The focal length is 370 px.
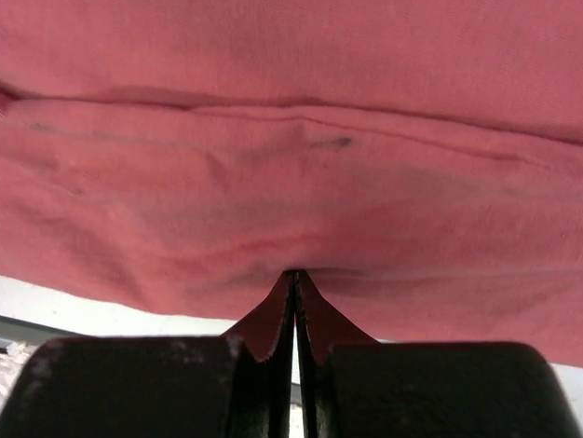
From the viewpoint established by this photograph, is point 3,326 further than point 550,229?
Yes

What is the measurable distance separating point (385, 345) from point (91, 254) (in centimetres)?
14.7

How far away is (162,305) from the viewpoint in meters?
0.160

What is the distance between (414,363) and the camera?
32 mm

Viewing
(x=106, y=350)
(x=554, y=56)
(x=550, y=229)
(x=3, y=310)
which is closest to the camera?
(x=106, y=350)

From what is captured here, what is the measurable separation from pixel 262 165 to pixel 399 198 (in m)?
0.044

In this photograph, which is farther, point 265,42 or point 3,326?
point 3,326

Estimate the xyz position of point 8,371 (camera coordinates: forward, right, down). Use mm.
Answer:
(216, -167, 90)

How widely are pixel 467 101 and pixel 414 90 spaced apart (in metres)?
0.015

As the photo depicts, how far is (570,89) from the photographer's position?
92 mm

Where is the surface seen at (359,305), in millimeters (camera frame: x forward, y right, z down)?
(151, 28, 36)

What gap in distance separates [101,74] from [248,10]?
0.048 metres

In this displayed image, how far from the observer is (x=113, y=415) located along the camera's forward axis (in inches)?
1.19

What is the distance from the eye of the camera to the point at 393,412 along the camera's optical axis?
3.0cm

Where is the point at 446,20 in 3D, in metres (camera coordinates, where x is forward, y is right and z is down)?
(0.088, 0.038, -0.048)

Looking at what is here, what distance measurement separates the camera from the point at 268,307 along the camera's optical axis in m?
0.104

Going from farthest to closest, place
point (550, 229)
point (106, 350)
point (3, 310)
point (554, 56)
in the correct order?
1. point (3, 310)
2. point (550, 229)
3. point (554, 56)
4. point (106, 350)

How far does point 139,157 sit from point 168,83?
27mm

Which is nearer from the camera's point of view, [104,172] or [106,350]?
[106,350]

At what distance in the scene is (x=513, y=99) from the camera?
9.6 cm

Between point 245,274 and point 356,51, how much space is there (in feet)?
0.291

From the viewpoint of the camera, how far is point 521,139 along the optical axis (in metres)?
0.098

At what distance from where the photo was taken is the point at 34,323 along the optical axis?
0.660 ft
